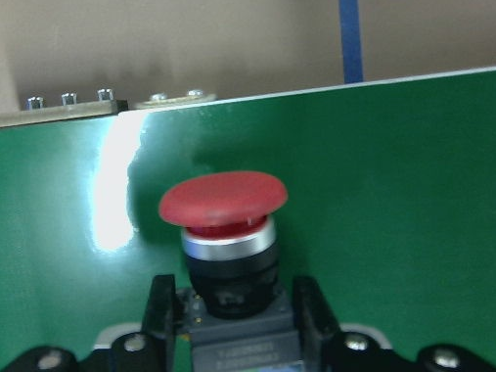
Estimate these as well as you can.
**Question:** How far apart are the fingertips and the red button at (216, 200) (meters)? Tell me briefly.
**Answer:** Right now, the red button at (216, 200) is 0.044 m from the gripper tips.

